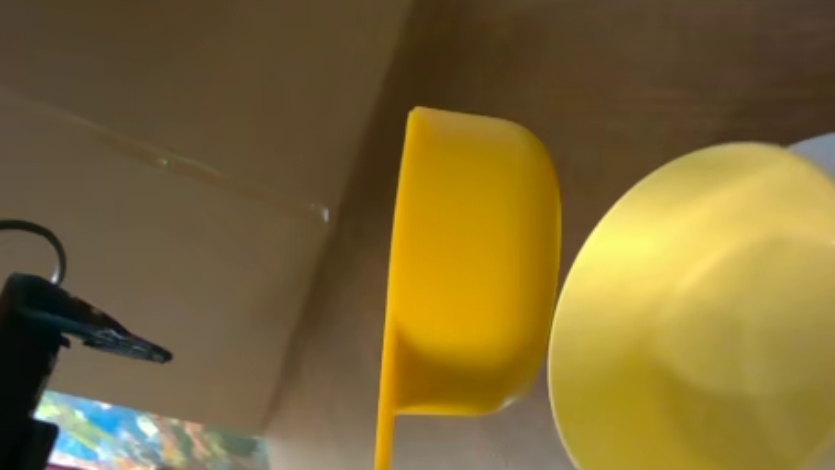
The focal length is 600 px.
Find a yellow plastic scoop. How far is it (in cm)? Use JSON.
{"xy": [478, 210], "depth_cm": 11.1}
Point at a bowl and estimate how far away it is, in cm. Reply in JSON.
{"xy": [734, 390], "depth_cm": 21.0}
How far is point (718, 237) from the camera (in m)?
0.224
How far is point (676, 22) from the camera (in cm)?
35.7
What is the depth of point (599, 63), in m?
0.416
